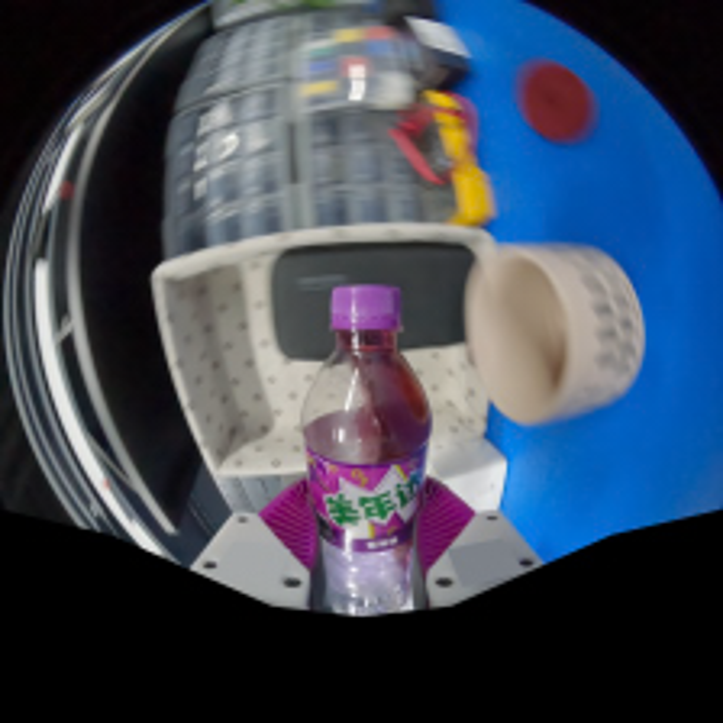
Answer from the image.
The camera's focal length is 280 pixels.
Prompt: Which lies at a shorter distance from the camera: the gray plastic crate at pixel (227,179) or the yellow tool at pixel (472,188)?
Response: the yellow tool

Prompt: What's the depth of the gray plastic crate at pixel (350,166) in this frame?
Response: about 0.294 m

